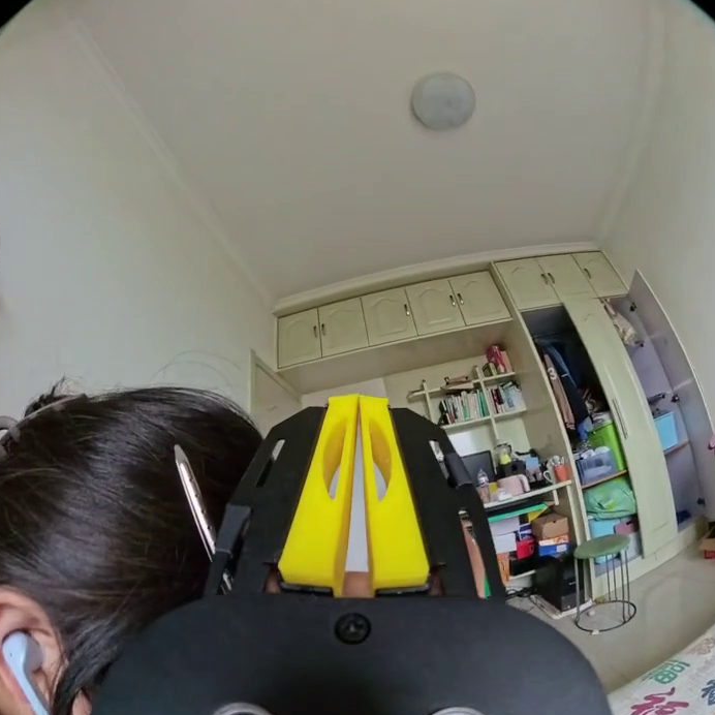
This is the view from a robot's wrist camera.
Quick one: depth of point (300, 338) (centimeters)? The camera is 367.2cm from point (300, 338).
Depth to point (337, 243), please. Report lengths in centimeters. Approximately 315.2cm.
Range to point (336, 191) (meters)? 2.612m, roughly.
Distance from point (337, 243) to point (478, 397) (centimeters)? ~251.3cm
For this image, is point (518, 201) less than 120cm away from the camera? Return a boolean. False
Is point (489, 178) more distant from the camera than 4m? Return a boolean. False
